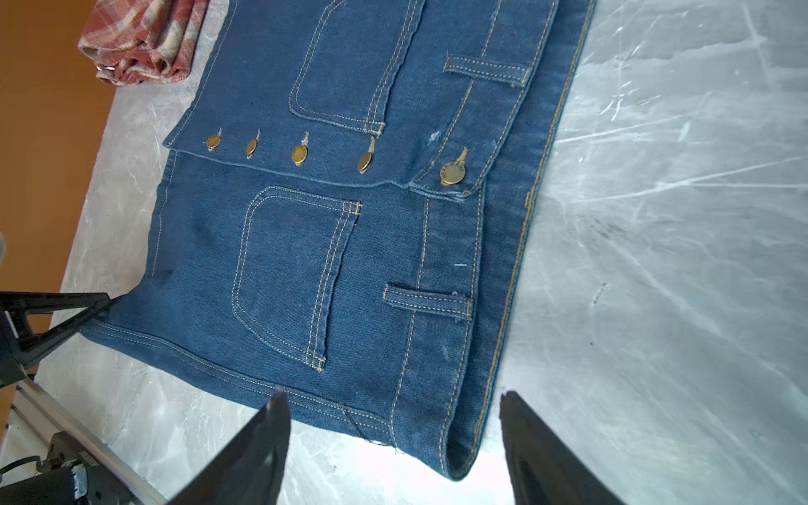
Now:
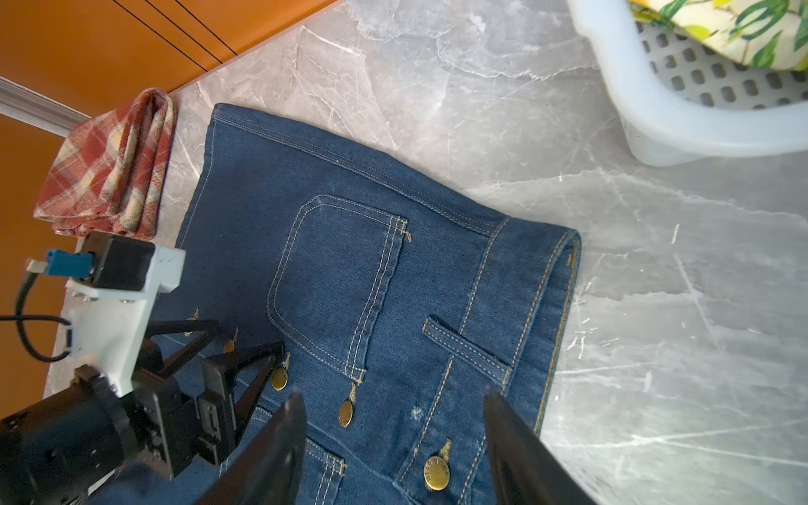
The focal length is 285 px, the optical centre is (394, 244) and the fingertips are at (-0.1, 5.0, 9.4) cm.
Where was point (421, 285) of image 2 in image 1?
[443, 30]
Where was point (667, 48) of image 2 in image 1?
out of view
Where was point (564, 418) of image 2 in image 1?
[586, 176]
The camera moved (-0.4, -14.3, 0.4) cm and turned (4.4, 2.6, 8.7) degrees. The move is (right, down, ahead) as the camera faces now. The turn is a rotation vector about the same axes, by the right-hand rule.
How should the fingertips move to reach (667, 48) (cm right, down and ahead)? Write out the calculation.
Match in image 1: out of view, so can't triangulate
Estimated depth: about 18.2 cm
Right of the camera: about 17.5 cm
Down from the camera: about -11.8 cm
Offset = (right, down, depth) - fingertips = (17.5, -11.8, 18.2) - (-0.1, 5.0, 9.4) = (17.6, -16.8, 8.8) cm
Between the fingers? no
